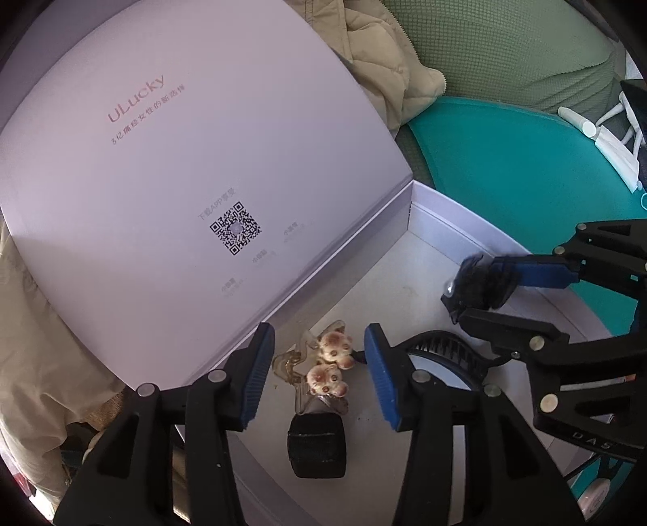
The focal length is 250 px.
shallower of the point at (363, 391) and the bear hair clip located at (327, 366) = The bear hair clip located at (327, 366)
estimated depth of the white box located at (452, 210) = 14.5 cm
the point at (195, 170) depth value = 10.0 cm
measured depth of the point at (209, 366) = 11.9 cm
